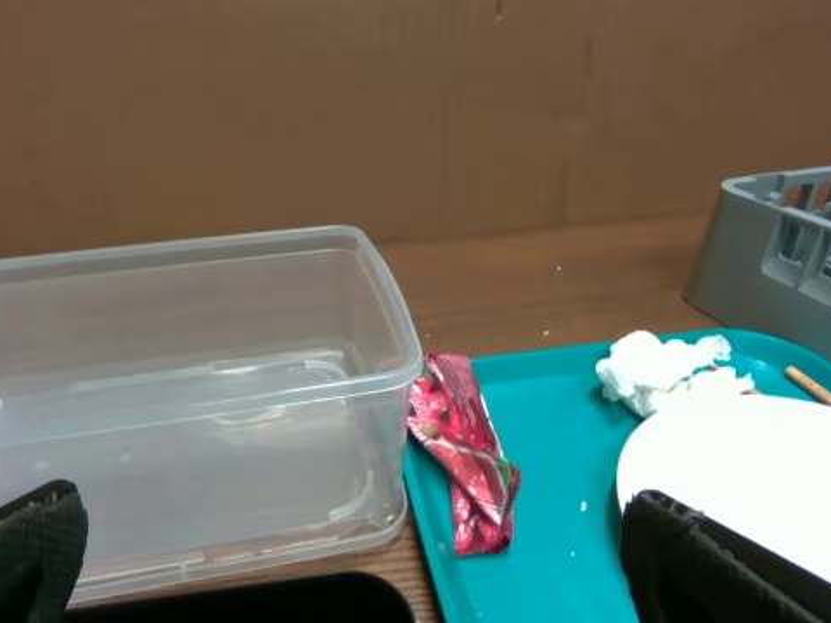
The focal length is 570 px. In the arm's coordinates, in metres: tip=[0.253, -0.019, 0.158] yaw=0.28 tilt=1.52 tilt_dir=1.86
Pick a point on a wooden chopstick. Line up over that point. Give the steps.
Wooden chopstick: pixel (795, 374)
Where the gripper would land: below the image
Gap right in the image ≈ 0.294 m
Gap up in the image ≈ 0.245 m
Image right, in the arm's axes = (cos(yaw), sin(yaw)) = (cos(0.28), sin(0.28)) = (0.961, 0.276)
Image up, in the arm's axes = (-sin(yaw), cos(yaw)) = (-0.276, 0.961)
Move = gap right * image right + gap up * image up = 0.294 * (0.961, 0.276) + 0.245 * (-0.276, 0.961) = (0.215, 0.317) m
Goal = tip + move = (0.253, -0.019) + (0.215, 0.317) = (0.468, 0.298) m
Length of the move = sqrt(0.215^2 + 0.317^2) = 0.383 m
Lined up before the move (within 0.02 m)? 0.383 >= 0.02, so no
